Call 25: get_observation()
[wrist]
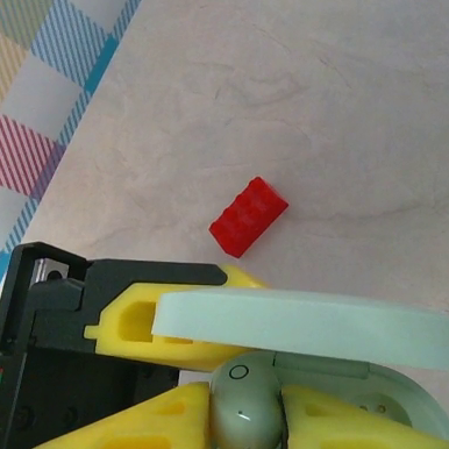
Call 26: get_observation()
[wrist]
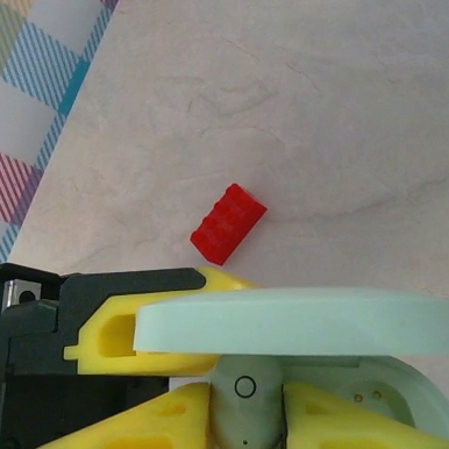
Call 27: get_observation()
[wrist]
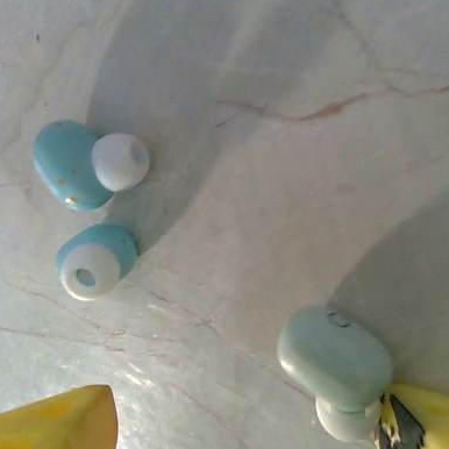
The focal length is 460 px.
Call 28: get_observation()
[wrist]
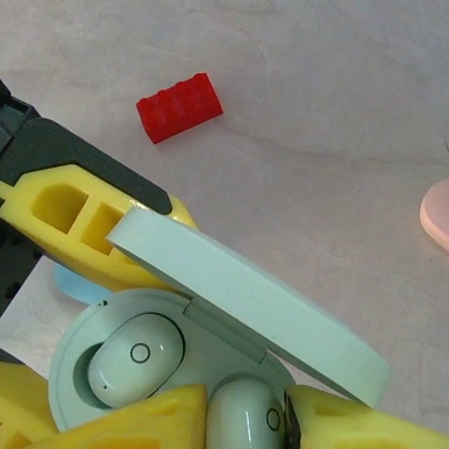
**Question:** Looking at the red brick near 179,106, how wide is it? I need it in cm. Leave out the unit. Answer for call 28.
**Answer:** 3.5

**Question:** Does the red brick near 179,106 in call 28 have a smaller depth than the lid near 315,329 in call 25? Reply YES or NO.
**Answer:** NO

